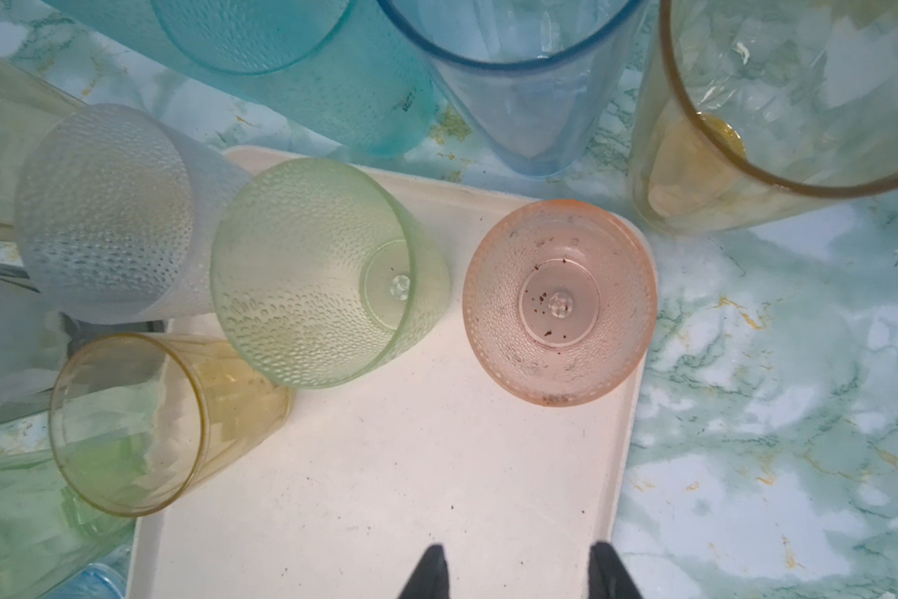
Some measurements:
1. Does the robot need to move its hand up or down, as its camera sees things, to point at the tray at (360, 582)? Reply in plain English.
To point right at the tray at (360, 582), the image-frame shift for the gripper is down.
2. How far must I translate sideways so my jaws align with the tray at (360, 582)? Reply in plain English.
Centering the tool tip on the tray at (360, 582) calls for a sideways translation of 0.089 metres left.
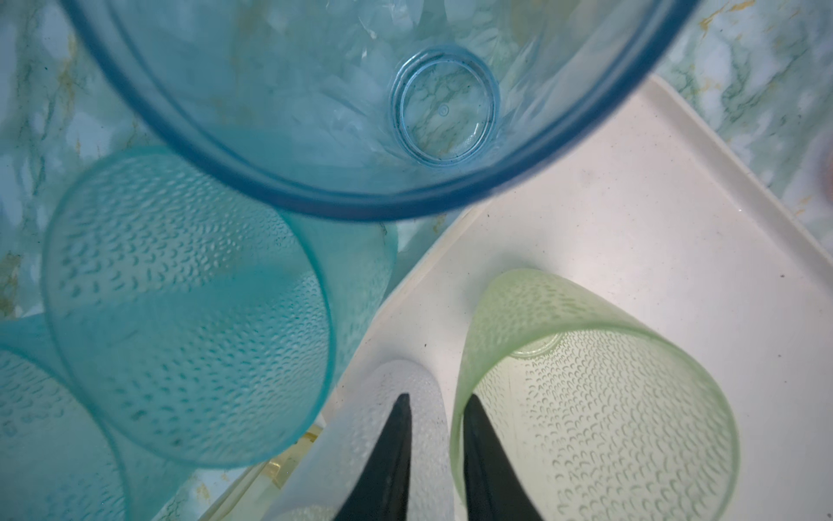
3. Does the robot need to move its hand up or down, as its camera sees things, to point at the tray at (631, 226)? Reply in plain English.
To point right at the tray at (631, 226), the image-frame shift for the gripper is up.
4. How far must I translate sideways so my jaws align with the tray at (631, 226)? Reply in plain English.
Centering the tool tip on the tray at (631, 226) calls for a sideways translation of 0.111 metres right.
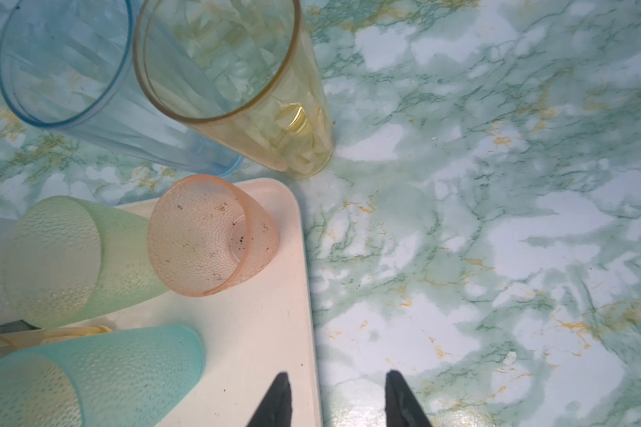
5. How far must I translate sideways so my jaws align with the tray at (248, 321)? Reply in plain English.
Centering the tool tip on the tray at (248, 321) calls for a sideways translation of 0.075 metres left.
